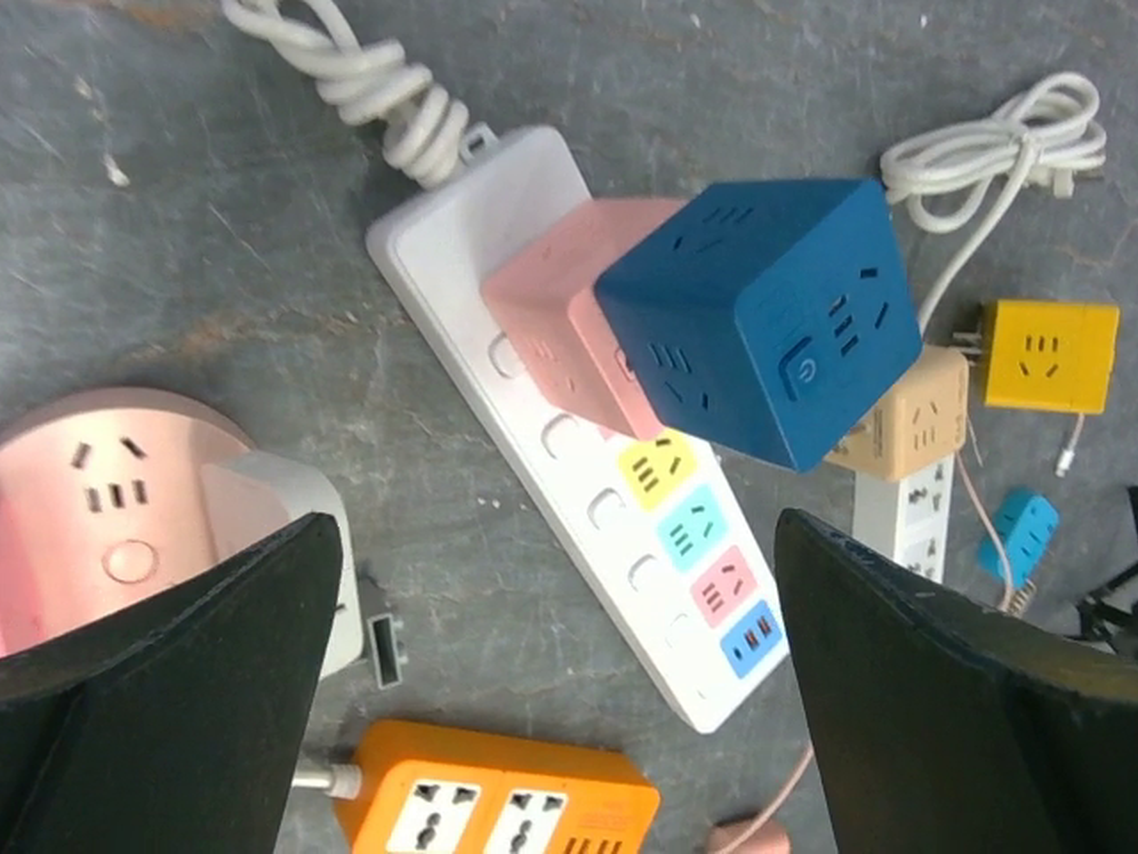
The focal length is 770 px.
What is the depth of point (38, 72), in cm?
22.0
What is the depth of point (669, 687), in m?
0.377
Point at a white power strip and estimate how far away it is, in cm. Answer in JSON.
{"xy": [898, 525], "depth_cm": 43.7}
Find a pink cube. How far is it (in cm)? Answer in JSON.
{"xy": [537, 289], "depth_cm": 24.4}
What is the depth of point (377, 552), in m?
0.312
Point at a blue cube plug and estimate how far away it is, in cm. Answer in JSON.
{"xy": [753, 301], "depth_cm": 18.2}
